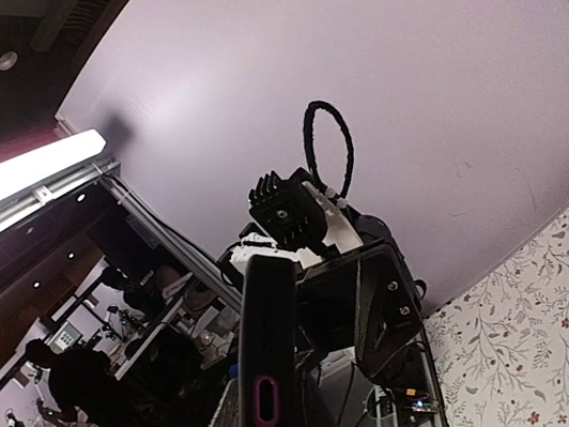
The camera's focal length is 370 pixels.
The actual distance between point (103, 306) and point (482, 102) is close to 395 cm.
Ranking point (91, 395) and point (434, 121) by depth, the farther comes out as point (91, 395).
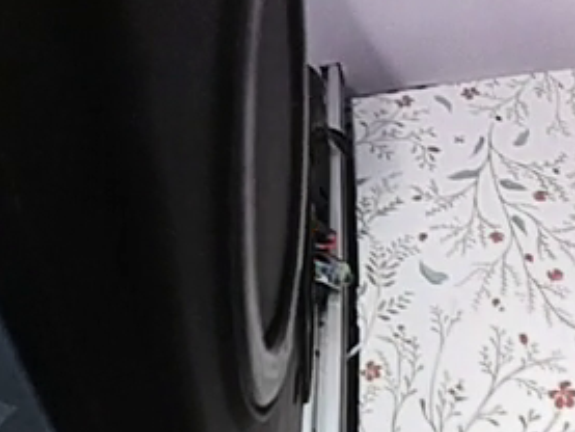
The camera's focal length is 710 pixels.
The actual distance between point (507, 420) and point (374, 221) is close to 20 cm.
